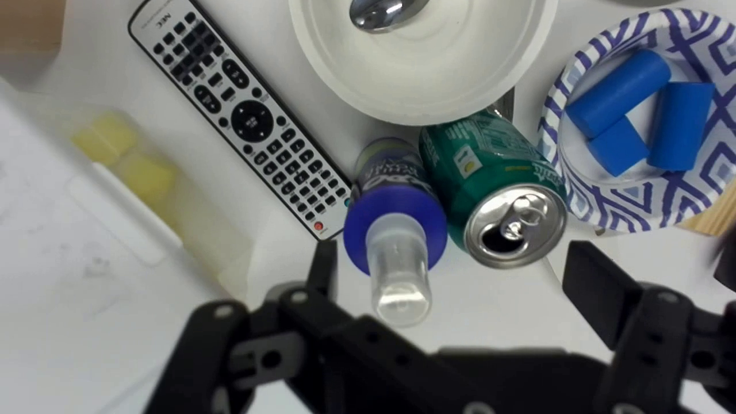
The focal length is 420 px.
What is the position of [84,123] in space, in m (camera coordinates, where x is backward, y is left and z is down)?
(-0.294, 0.200, -0.059)

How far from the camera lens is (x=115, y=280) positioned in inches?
8.90

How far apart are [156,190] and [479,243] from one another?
0.233 m

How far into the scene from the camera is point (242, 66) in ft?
0.929

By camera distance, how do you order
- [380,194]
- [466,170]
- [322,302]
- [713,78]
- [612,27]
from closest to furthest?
[322,302]
[380,194]
[466,170]
[612,27]
[713,78]

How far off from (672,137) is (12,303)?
434mm

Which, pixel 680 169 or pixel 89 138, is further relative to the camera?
pixel 680 169

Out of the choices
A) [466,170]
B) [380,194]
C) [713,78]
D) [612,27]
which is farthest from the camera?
[713,78]

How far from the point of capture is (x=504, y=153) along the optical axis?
21.7cm

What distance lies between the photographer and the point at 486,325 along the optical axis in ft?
1.238

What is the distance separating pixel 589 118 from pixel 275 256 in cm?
25.9

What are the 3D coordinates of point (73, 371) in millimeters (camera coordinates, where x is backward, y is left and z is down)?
(-247, 175, 95)

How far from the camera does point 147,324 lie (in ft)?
0.769

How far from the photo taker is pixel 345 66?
26.4 cm

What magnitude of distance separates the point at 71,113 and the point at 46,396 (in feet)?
0.622

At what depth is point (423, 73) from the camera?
0.285m

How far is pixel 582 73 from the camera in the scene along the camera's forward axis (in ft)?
0.901

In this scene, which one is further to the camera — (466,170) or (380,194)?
(466,170)

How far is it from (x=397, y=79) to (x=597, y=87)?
0.141 meters

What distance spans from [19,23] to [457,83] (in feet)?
0.903

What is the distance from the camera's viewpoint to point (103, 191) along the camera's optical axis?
20.9 cm

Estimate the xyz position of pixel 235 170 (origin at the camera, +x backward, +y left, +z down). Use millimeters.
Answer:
(-327, 106, -30)

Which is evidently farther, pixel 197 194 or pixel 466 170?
pixel 197 194
